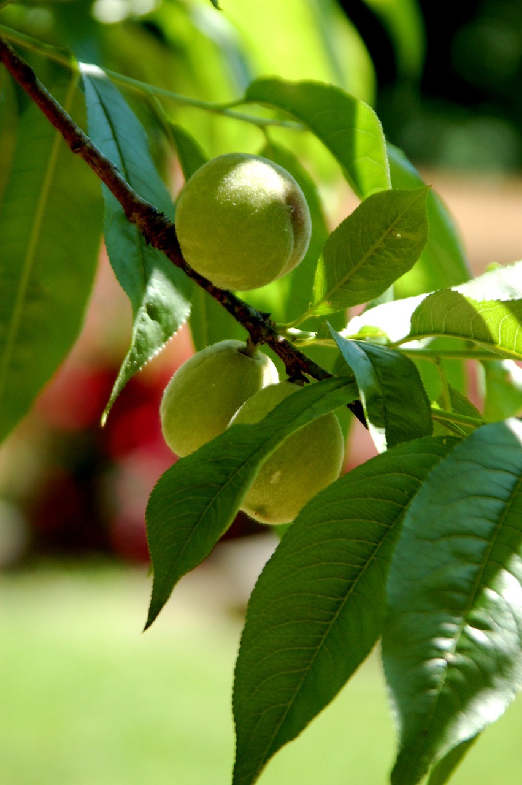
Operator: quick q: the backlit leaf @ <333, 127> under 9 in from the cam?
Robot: no
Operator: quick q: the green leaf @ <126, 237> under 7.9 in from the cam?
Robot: no
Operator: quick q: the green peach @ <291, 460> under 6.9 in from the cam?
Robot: no
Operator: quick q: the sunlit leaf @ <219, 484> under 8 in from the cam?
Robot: no
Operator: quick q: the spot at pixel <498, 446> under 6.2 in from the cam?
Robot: no
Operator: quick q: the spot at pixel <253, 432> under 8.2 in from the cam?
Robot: no
